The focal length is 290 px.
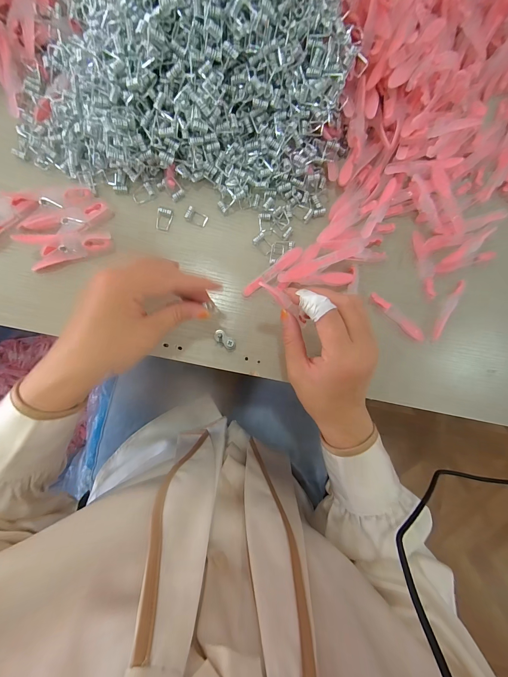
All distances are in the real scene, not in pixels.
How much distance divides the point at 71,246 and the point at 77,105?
0.137m

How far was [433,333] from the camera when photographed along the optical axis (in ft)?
1.056

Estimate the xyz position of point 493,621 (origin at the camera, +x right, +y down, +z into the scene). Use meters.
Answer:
(0.882, 1.042, 1.066)

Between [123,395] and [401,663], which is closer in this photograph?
[401,663]

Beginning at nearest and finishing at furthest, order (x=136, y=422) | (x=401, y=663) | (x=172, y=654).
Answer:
(x=172, y=654) → (x=401, y=663) → (x=136, y=422)

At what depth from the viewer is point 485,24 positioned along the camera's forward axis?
0.336 m

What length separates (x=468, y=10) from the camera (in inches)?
12.26

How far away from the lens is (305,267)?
302 millimetres

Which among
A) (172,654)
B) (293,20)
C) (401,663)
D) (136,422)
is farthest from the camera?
(136,422)

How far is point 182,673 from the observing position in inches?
5.59

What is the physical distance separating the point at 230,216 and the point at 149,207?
86mm

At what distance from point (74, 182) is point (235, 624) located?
0.393m

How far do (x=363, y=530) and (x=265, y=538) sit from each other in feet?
0.358

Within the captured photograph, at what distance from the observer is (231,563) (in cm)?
21.8

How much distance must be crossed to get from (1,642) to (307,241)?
36.4cm

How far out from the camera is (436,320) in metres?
0.322

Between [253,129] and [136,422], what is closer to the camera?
[253,129]

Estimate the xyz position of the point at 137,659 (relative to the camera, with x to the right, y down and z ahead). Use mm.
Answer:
(-57, 156, 140)

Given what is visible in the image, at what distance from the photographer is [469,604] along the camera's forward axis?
1063mm

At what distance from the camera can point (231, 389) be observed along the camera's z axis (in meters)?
0.496

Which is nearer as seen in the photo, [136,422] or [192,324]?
[192,324]

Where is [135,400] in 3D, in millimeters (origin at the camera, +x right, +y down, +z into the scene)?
(-186, 97, 455)

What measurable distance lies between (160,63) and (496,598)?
1770 mm
